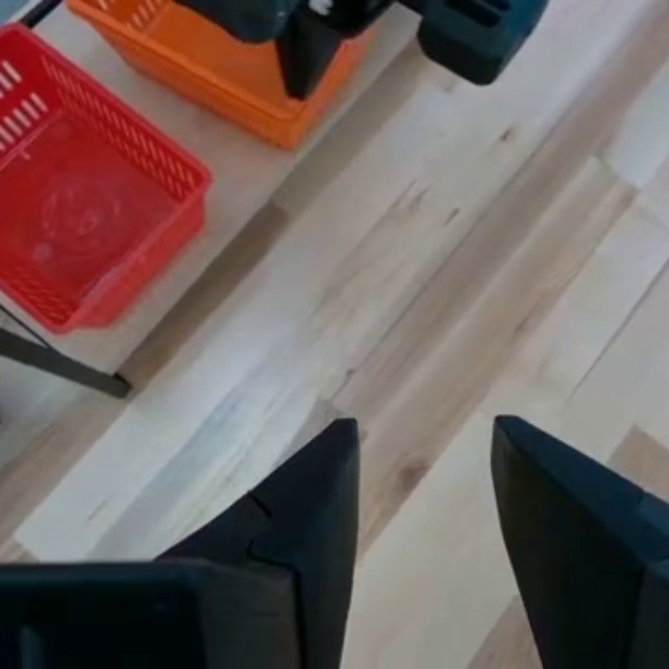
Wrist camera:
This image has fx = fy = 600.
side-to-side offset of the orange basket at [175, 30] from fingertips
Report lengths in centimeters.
14.0 centimeters to the left.
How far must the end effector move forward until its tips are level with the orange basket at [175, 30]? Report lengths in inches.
13.6 inches.
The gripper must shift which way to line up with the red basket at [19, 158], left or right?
Left.
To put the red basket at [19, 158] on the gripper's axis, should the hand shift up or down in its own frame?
Up.
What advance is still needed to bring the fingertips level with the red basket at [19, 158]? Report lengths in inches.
11.5 inches.
